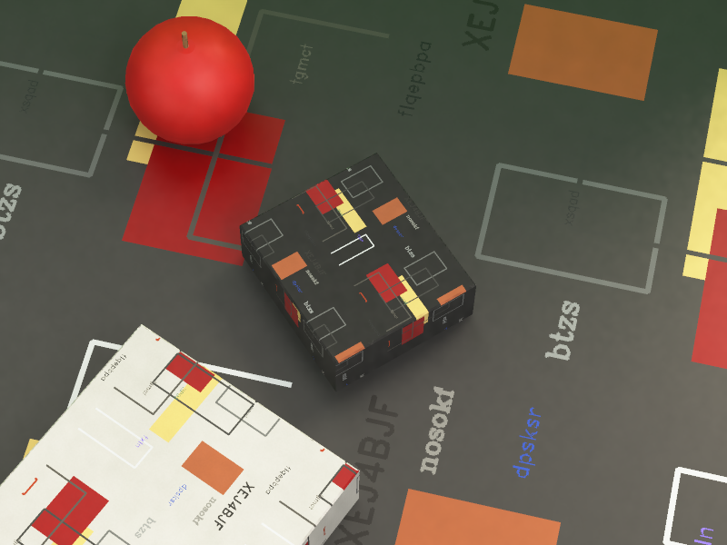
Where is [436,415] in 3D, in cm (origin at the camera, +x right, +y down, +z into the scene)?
(3.3, 6.4, 85.8)

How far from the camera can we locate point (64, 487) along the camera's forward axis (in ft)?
2.639

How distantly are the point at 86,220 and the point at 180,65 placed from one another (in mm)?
87

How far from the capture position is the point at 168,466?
809 millimetres

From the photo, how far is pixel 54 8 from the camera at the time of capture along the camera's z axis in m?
0.962

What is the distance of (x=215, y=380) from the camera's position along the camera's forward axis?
0.829 metres

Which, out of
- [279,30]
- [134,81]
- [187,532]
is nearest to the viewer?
[187,532]

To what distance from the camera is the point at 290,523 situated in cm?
79.8

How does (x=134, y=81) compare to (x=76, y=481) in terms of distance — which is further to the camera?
(x=134, y=81)

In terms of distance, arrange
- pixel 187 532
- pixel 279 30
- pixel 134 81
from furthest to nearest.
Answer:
1. pixel 279 30
2. pixel 134 81
3. pixel 187 532

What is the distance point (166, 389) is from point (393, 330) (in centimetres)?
10.3

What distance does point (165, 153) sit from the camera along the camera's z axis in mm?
922

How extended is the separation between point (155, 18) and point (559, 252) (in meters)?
0.236

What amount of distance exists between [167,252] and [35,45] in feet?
0.448

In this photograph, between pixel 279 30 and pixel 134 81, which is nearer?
pixel 134 81

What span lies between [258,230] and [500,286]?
0.116 m

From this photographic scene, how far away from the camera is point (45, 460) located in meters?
0.810

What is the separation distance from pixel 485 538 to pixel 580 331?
0.111m

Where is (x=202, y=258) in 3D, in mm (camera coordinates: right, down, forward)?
(-75, -7, 895)

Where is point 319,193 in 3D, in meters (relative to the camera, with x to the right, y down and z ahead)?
(-0.020, -0.036, 0.878)

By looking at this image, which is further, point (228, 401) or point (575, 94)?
point (575, 94)

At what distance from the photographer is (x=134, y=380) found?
828mm

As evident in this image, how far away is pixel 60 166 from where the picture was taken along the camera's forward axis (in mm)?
918
